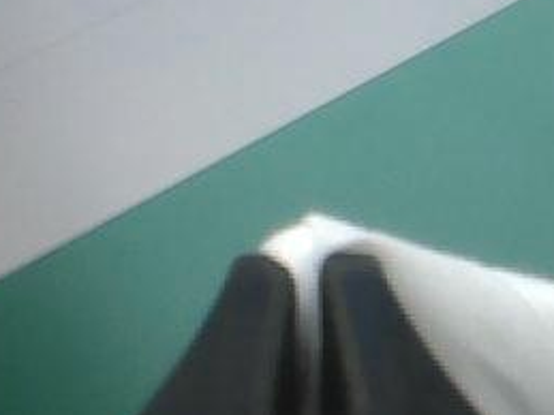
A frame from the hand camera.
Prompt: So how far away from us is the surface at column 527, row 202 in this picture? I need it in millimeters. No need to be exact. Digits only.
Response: 767

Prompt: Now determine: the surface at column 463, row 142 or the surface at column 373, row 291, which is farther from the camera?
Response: surface at column 463, row 142

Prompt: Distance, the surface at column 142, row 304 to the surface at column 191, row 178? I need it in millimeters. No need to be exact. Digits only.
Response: 130

